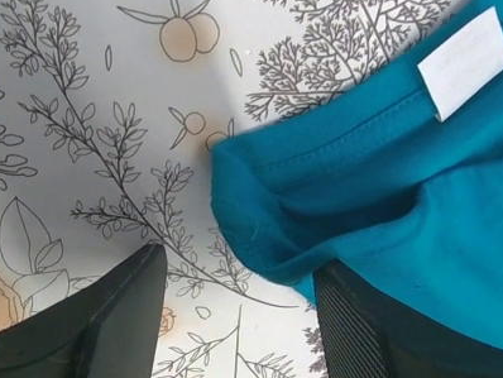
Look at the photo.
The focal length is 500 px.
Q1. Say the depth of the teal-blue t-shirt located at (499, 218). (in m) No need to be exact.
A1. 0.17 m

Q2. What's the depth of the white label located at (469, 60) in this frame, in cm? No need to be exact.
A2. 14 cm

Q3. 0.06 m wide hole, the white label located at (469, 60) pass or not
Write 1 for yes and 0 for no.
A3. 1

